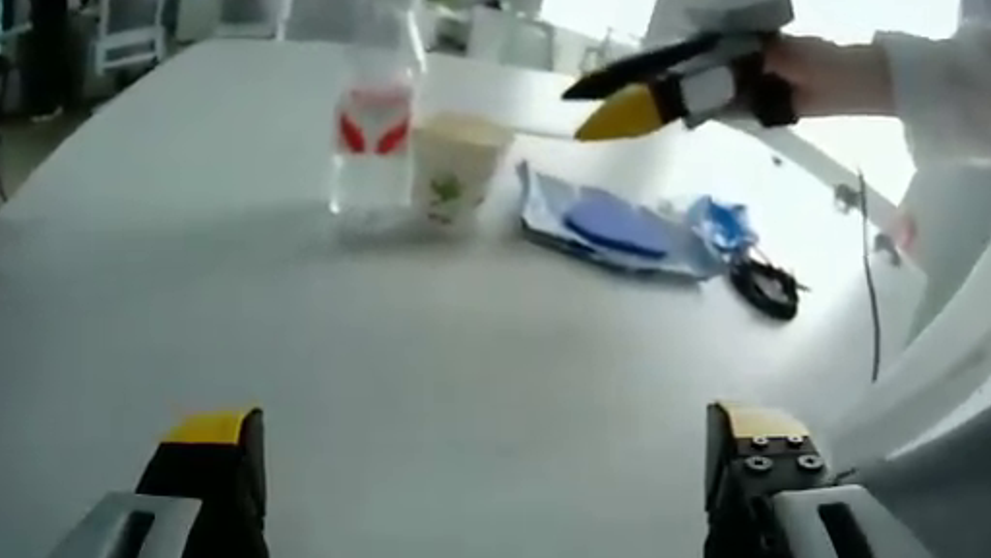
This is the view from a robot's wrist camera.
Edge to edge, the paper cup spans 2.3 inches.
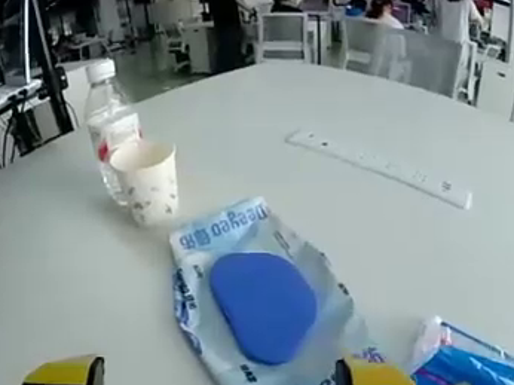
Edge to edge, the cup at x=150, y=186 spans 2.2 inches.
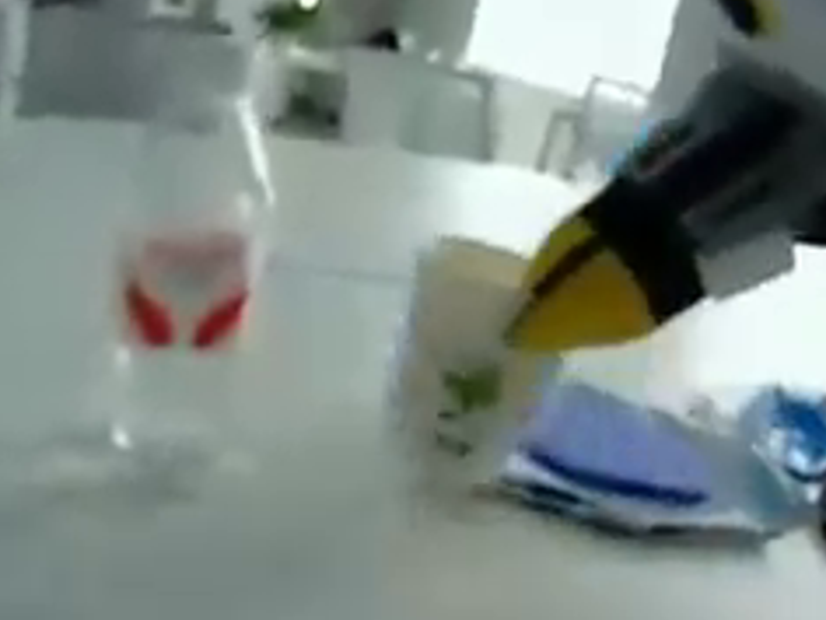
Edge to edge, the bottle spans 2.0 inches.
